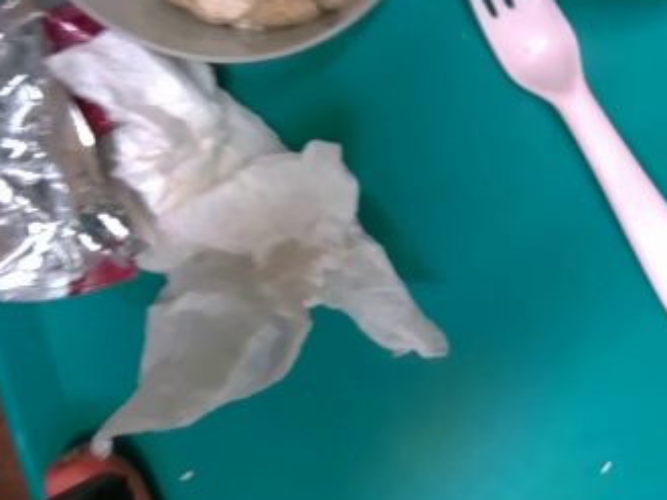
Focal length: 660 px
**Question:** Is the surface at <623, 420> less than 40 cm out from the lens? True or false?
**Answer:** True

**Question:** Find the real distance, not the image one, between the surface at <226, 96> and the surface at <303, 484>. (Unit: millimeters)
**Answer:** Straight line: 155 mm.

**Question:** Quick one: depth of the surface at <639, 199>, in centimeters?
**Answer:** Looks like 21.3 cm.

